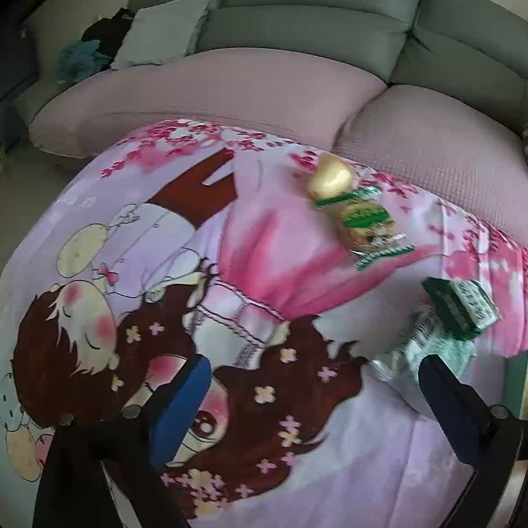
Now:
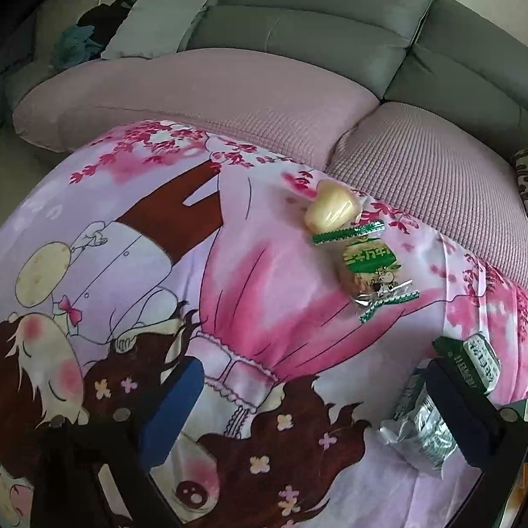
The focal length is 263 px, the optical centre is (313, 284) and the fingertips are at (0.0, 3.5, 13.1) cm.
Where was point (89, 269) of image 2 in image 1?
[123, 241]
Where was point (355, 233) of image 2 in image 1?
[352, 197]
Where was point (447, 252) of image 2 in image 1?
[446, 214]
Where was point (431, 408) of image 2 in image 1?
[422, 343]
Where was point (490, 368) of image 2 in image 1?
[481, 309]
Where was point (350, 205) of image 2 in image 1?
[347, 174]
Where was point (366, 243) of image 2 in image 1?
[361, 204]
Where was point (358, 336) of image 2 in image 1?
[356, 282]
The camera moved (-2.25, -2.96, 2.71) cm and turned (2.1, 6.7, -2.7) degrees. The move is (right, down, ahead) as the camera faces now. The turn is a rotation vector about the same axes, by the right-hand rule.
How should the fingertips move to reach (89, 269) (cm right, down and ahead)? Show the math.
In image 1: (123, 241)
Lens distortion: too large to triangulate
Depth by eye ≈ 14.3 cm
Right of the camera ≈ -16.7 cm
Down from the camera ≈ -1.1 cm
Offset = (right, down, depth) - fingertips = (-16.7, -1.1, 14.3) - (0.0, 3.5, 13.1) = (-16.7, -4.6, 1.2) cm
Between the fingers? no
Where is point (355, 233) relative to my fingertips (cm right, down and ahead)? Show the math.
In image 1: (352, 197)
Lens distortion: too large to triangulate
Depth by eye ≈ 21.0 cm
Right of the camera = (x - centre x) · depth / focal length = (355 - 313) · 21.0 / 263 = 3.4 cm
Down from the camera = (y - centre y) · depth / focal length = (233 - 284) · 21.0 / 263 = -4.1 cm
Offset = (right, down, depth) - fingertips = (3.4, -4.1, 21.0) - (0.0, 3.5, 13.1) = (3.4, -7.6, 7.9) cm
Between the fingers? no
